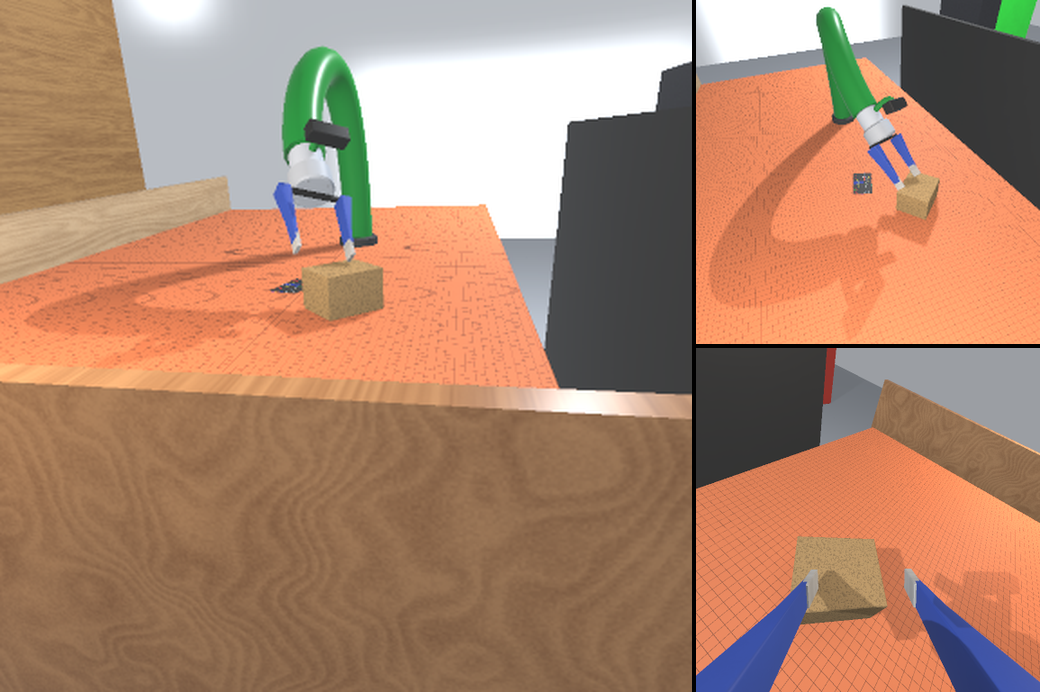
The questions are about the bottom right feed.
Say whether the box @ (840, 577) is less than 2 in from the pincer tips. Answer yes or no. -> yes
